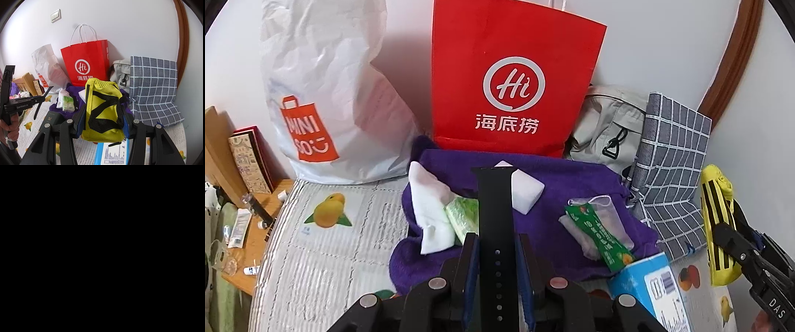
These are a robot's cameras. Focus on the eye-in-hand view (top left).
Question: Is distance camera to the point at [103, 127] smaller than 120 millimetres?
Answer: Yes

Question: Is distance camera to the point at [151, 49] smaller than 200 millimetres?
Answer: No

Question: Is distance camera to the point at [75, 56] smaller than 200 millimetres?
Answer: No

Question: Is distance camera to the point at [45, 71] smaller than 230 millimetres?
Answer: No

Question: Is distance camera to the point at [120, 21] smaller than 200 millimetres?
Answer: No

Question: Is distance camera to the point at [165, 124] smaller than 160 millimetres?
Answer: No

